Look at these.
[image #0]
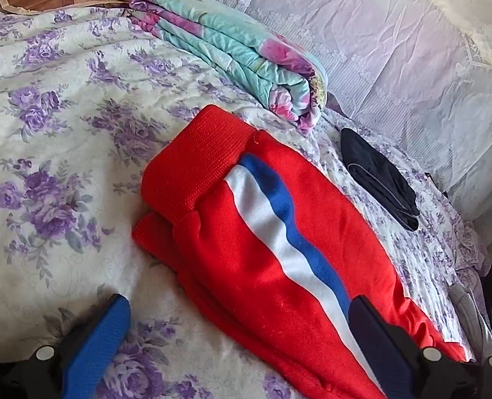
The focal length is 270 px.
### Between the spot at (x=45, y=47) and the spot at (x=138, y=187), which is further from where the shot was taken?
The spot at (x=45, y=47)

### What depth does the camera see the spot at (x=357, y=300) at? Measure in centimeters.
9.7 centimeters

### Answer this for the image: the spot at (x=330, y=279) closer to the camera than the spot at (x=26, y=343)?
No

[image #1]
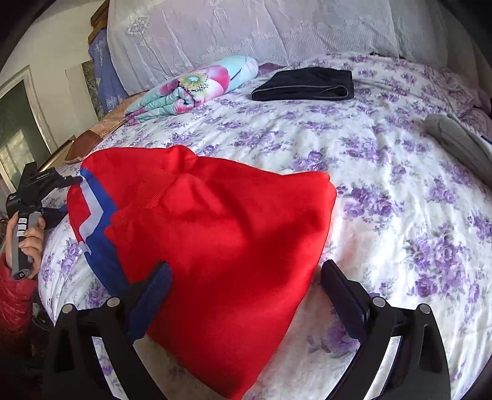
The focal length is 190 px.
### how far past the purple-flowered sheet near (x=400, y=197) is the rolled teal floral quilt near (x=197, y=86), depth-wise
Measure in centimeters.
29.4 centimeters

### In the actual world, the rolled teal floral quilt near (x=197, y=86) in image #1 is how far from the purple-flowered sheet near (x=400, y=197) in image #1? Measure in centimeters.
52.2 centimeters

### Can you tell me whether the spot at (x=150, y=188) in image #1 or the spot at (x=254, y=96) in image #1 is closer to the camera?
The spot at (x=150, y=188) in image #1

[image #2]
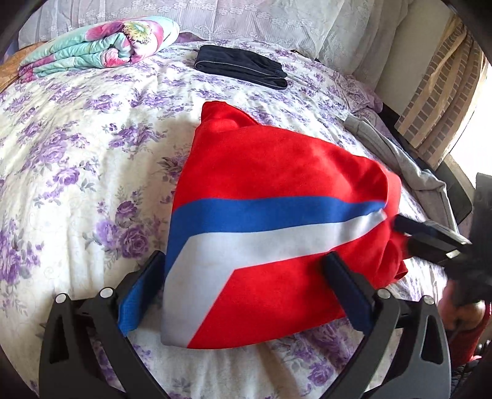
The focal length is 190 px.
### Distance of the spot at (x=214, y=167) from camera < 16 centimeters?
Yes

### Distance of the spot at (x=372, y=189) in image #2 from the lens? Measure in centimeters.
14.8 centimeters

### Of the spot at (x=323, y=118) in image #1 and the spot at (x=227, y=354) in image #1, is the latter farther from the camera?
No

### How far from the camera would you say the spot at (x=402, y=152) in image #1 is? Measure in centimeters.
17.9 centimeters

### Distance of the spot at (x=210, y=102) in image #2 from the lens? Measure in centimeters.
17.3 centimeters

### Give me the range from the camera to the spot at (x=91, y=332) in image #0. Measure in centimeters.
6.7 centimeters

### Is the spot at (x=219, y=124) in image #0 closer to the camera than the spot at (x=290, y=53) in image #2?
Yes

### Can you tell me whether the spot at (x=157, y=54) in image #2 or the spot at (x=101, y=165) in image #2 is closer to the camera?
The spot at (x=101, y=165) in image #2

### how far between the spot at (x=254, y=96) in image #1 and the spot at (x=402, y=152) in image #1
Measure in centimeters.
38.9 centimeters

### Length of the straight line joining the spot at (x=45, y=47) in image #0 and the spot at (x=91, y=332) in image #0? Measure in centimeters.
26.5 centimeters

